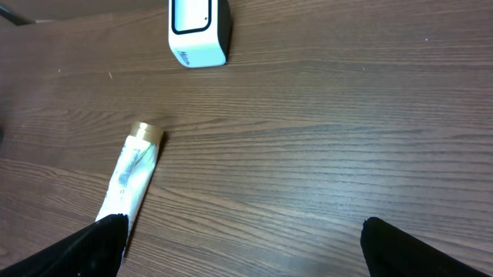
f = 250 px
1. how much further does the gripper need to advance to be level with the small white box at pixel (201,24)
0.350 m.
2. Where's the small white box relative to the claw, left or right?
Left.
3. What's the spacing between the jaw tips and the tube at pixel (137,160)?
0.325 m.
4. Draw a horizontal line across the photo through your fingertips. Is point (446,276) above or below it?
Below.
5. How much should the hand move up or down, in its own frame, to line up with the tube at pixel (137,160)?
Down: 0.117 m.
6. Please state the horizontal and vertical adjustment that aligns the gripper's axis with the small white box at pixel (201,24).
Left: 0.069 m, then up: 0.071 m.
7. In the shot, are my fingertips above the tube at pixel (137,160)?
No.
